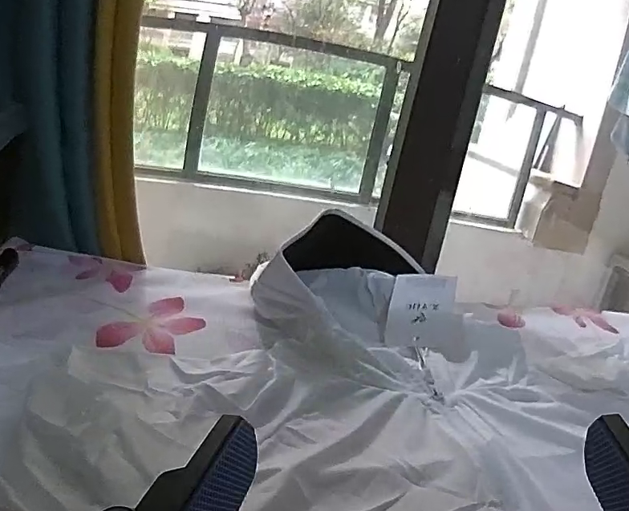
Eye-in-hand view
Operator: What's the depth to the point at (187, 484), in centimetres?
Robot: 8.5 cm.
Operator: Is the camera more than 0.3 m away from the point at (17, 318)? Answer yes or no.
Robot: Yes.
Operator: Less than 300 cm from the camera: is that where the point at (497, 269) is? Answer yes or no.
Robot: Yes.
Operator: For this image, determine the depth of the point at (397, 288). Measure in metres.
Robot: 0.493 m.
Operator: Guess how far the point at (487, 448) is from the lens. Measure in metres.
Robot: 0.318 m.
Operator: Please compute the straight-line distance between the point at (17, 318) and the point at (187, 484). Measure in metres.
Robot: 0.385 m.
